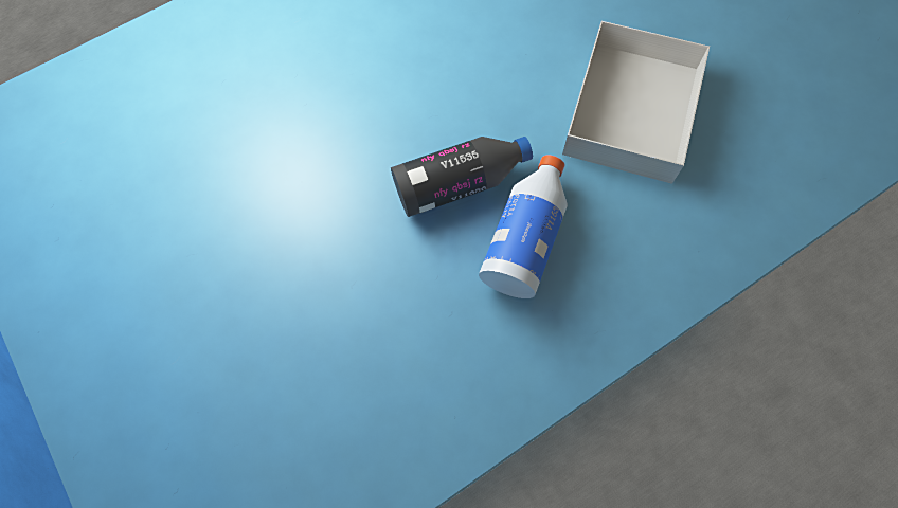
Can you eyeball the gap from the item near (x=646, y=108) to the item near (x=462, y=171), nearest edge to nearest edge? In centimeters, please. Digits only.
4.7
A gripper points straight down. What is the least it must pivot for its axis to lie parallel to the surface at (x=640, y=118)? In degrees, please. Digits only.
90
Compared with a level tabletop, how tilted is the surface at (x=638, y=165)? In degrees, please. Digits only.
90
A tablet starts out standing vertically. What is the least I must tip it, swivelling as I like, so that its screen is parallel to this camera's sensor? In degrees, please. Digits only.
68
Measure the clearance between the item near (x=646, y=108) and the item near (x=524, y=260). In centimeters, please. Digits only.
3.5
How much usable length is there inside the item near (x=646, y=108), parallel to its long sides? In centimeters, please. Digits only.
18.0
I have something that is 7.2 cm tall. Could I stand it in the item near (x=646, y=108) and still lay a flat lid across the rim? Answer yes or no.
no
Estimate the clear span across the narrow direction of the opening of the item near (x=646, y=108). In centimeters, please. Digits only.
13.9
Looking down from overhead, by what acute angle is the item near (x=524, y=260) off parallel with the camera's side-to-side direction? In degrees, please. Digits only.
69
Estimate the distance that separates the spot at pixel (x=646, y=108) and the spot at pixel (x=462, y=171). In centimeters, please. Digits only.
28.0
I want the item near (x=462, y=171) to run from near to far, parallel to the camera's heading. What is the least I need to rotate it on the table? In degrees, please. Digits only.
72
